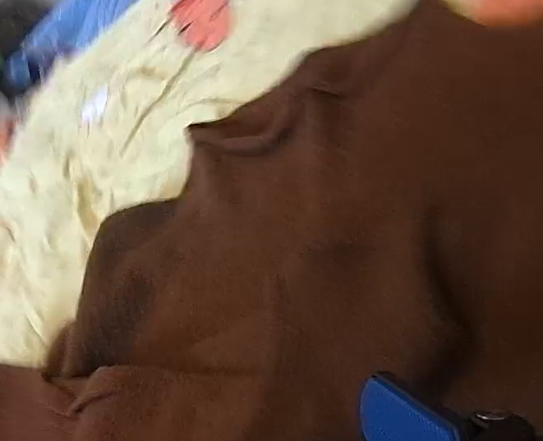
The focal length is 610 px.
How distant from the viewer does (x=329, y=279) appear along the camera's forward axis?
221 millimetres

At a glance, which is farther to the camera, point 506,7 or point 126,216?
point 126,216

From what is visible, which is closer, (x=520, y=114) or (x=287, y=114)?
(x=520, y=114)

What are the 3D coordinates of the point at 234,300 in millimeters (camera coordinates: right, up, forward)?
(-15, -34, 255)

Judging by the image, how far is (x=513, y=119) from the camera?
19.2 centimetres

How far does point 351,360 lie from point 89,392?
15.0 cm

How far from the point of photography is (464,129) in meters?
0.21

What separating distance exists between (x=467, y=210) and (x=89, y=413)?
201 mm

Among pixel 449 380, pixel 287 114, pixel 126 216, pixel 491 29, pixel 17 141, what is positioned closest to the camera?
pixel 449 380

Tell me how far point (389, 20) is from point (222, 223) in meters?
0.12

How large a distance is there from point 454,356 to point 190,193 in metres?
0.19

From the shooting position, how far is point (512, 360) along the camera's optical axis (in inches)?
6.05

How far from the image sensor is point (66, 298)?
15.13 inches

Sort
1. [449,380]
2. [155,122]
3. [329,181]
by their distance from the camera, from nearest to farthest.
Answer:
[449,380]
[329,181]
[155,122]

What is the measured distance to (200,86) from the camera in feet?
1.31

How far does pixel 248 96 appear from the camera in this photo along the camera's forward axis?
346 mm

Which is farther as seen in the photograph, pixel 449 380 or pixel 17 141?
pixel 17 141

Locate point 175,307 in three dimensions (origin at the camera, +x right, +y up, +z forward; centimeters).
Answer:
(-4.5, -4.1, 28.4)

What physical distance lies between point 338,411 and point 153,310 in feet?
0.45

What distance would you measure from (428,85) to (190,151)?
0.498 feet

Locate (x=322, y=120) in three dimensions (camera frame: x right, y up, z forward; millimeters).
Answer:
(23, 44, 269)

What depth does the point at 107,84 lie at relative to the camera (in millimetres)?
555

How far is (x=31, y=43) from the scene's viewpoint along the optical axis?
100.5 cm
